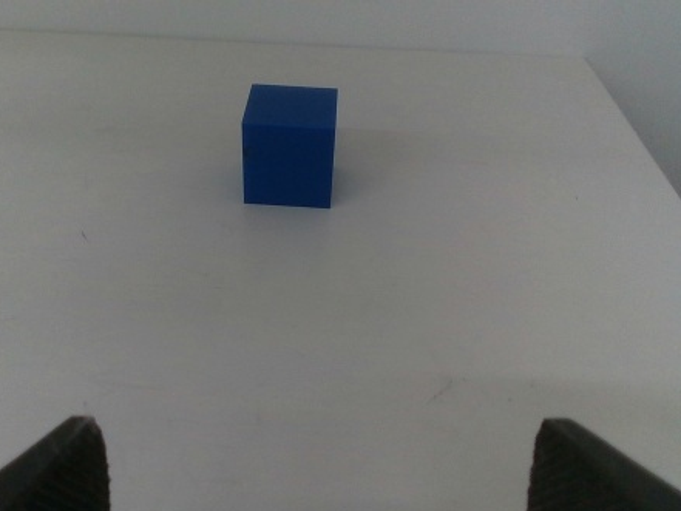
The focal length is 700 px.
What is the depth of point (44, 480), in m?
0.090
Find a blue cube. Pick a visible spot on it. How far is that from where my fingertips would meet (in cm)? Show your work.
Where the fingertips would meet: at (324, 462), depth ≈ 11.9 cm
Blue cube: at (289, 142), depth ≈ 38.4 cm
Forward = object depth - fingertip depth = 38.4 - 11.9 = 26.5 cm
Right of the fingertips ≈ -0.5 cm
Down from the fingertips ≈ -10.5 cm
Straight-line distance = √(forward² + right² + down²) = √(26.5² + (-0.5)² + (-10.5)²) = 28.5 cm
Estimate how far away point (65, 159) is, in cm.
45.3
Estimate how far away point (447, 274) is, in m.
0.373
